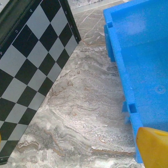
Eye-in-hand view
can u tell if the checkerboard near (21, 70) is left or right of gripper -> left
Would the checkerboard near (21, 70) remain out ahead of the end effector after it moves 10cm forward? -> yep
